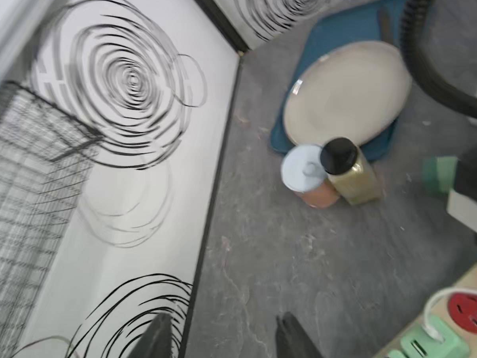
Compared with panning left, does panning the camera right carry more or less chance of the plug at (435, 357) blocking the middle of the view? more
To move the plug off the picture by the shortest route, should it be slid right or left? right
